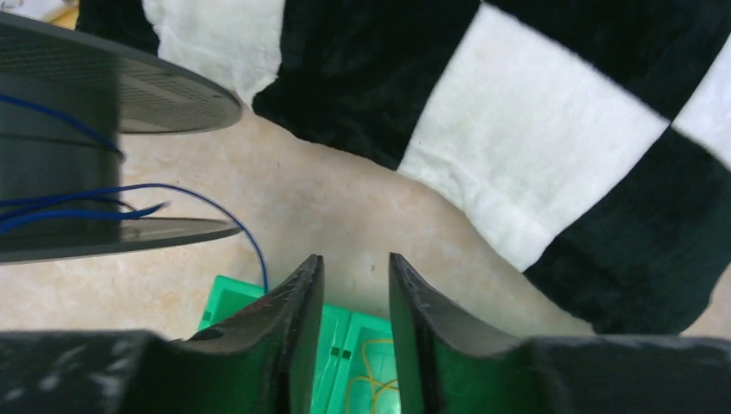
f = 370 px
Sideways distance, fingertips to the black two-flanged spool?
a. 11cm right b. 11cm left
b
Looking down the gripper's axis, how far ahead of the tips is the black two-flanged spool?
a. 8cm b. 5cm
b
